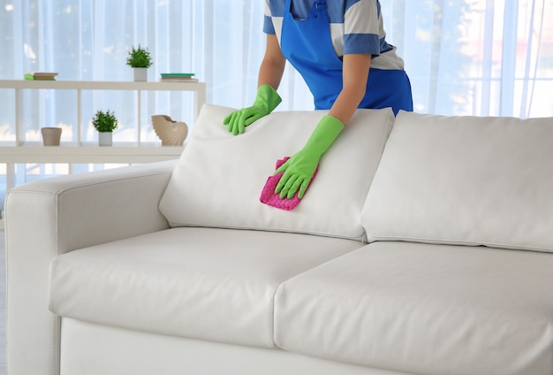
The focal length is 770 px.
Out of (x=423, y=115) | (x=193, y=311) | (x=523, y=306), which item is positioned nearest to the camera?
(x=523, y=306)

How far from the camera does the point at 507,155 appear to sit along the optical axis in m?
1.77

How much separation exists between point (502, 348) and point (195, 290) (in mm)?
597

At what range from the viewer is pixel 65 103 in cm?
465

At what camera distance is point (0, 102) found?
15.4ft

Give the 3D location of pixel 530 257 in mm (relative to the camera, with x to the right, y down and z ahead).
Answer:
(531, 147, 1620)

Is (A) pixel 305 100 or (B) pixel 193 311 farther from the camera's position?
(A) pixel 305 100

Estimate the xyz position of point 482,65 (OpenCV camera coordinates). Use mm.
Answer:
(1190, -701, 4469)

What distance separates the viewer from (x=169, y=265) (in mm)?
1590

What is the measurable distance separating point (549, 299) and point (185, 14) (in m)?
3.60

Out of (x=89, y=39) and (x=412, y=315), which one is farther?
(x=89, y=39)

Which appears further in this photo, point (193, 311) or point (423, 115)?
point (423, 115)

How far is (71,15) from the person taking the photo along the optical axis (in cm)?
460

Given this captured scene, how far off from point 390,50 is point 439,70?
2230mm

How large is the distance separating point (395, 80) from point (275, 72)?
368 millimetres

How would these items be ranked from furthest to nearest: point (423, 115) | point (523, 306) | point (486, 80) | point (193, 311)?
point (486, 80), point (423, 115), point (193, 311), point (523, 306)

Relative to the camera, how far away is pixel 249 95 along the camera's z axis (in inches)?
182

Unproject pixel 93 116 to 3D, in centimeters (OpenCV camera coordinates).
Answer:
(-109, -42, 459)

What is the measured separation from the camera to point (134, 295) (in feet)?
5.20

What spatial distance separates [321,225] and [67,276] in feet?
2.00

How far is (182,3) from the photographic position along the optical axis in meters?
4.55

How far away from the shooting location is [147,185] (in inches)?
79.3

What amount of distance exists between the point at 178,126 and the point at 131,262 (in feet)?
6.78
